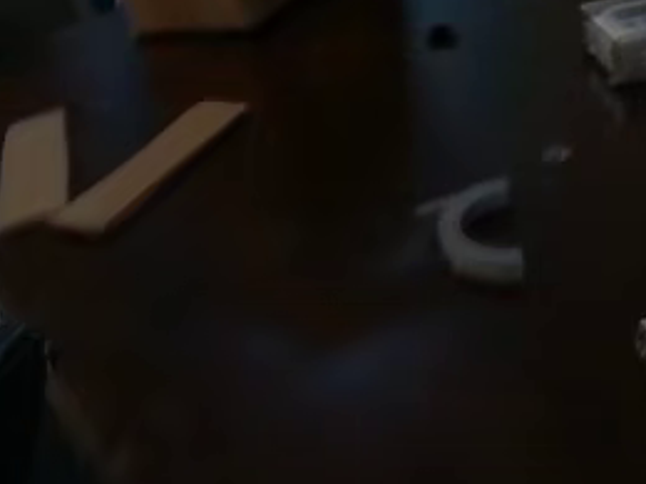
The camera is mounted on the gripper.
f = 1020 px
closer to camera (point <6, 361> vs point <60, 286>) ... point <6, 361>
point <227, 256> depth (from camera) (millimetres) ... 464
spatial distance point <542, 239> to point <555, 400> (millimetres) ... 96
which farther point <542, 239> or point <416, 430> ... point <542, 239>
